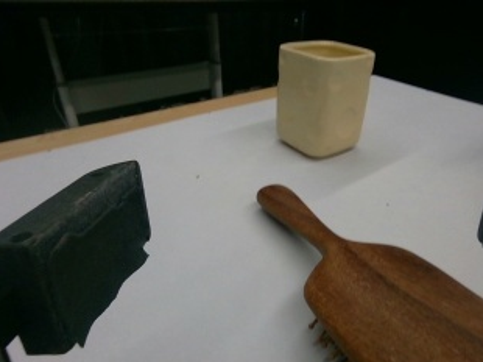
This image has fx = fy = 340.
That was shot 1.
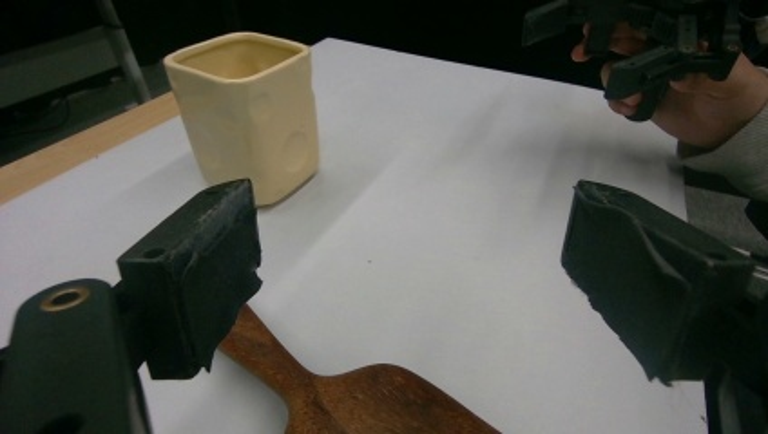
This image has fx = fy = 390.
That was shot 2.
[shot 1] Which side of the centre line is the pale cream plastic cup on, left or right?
Right

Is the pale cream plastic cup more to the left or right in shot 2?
Left

